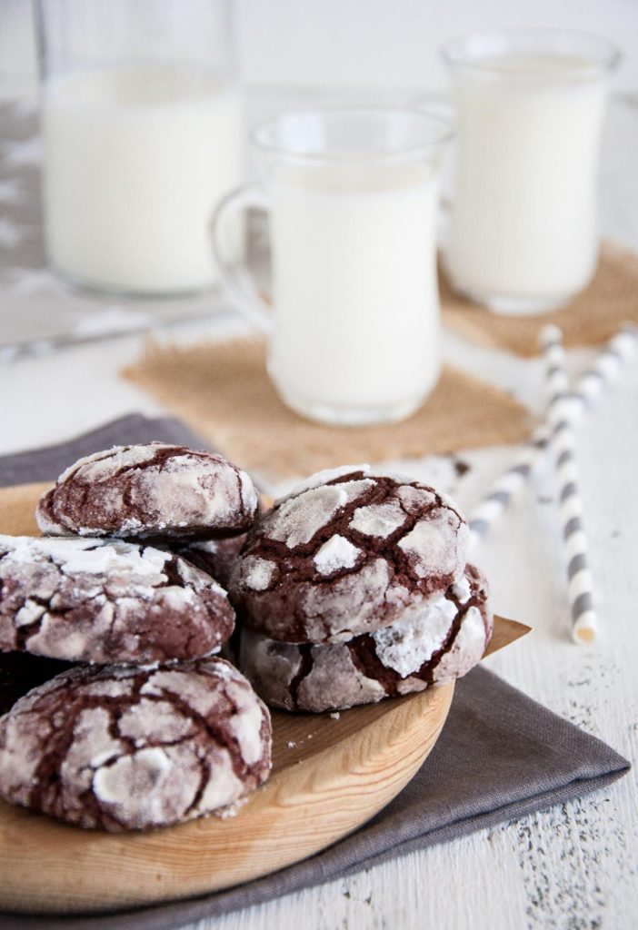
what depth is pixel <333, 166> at I'd say 64.9 cm.
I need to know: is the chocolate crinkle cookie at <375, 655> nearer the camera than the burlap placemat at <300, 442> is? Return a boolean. True
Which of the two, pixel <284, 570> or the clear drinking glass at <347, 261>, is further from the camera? the clear drinking glass at <347, 261>
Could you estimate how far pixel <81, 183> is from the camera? It's roughly 77.0 cm from the lens.
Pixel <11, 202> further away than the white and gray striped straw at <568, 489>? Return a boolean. True
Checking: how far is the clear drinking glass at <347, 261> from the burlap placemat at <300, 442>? That's roughly 7.2 cm.
